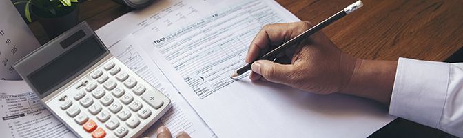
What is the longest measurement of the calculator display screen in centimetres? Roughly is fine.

11

